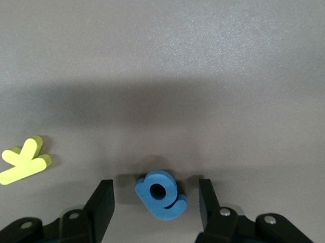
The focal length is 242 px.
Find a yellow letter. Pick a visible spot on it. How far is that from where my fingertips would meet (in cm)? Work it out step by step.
Where the fingertips would meet: pixel (156, 194), depth ≈ 16.4 cm
Yellow letter: pixel (25, 165), depth ≈ 14.9 cm
Ahead = object depth - fingertip depth = 14.9 - 16.4 = -1.5 cm
Right of the fingertips ≈ -8.1 cm
Down from the fingertips ≈ -2.3 cm
Straight-line distance = √(ahead² + right² + down²) = √((-1.5)² + (-8.1)² + (-2.3)²) = 8.6 cm
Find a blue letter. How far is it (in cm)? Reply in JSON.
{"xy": [159, 194], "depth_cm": 15.9}
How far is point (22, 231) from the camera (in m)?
0.102
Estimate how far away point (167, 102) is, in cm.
15.1
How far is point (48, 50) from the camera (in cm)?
14.7
